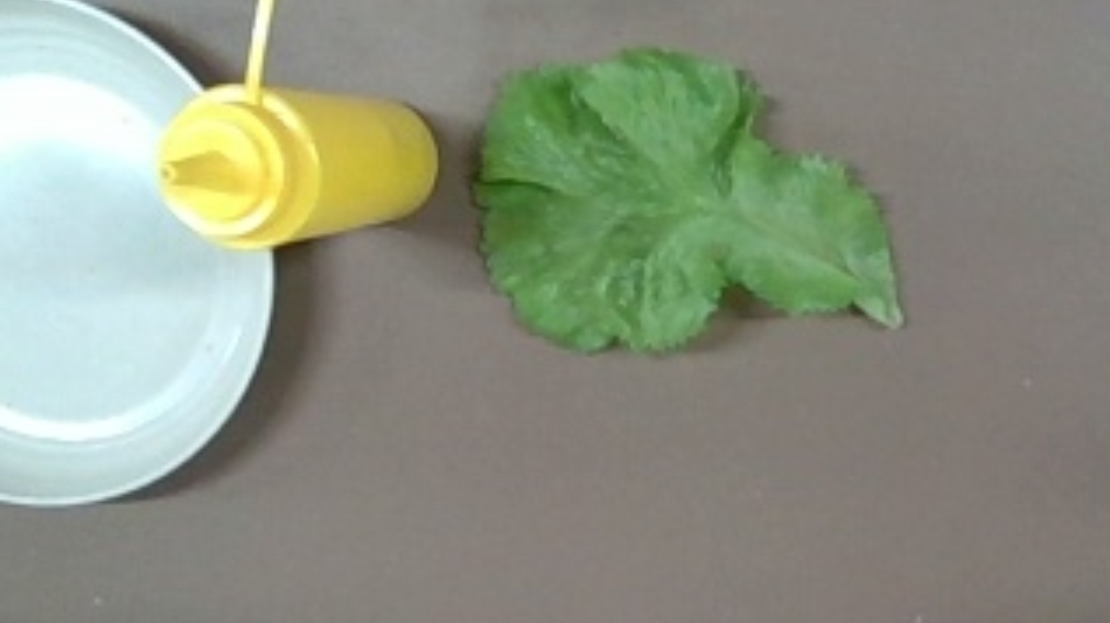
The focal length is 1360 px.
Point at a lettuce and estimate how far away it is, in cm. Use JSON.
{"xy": [635, 194], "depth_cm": 50.8}
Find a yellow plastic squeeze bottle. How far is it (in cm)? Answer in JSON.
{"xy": [264, 166], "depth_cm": 37.4}
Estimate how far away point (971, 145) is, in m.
0.51
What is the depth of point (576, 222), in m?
0.51
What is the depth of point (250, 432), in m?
0.55
